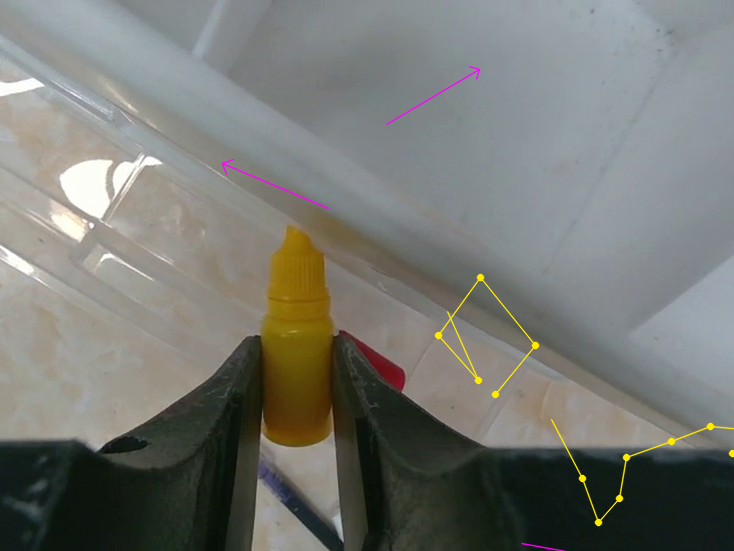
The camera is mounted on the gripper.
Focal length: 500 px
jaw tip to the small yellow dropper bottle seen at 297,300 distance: 2.3 centimetres
